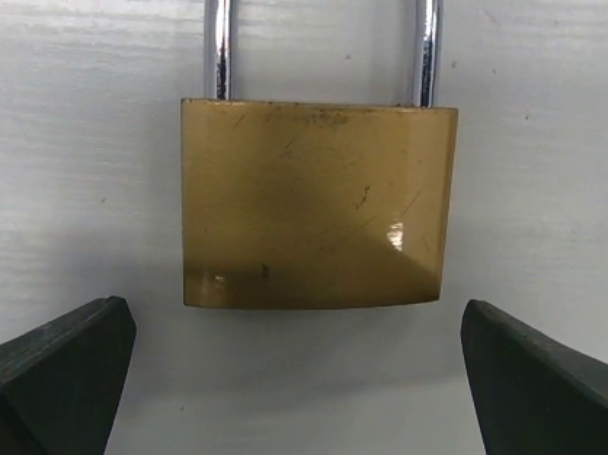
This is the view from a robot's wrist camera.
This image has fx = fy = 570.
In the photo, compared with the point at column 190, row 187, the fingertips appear lower.
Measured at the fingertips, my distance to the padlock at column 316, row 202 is 0.03 m.
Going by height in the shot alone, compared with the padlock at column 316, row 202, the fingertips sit lower.
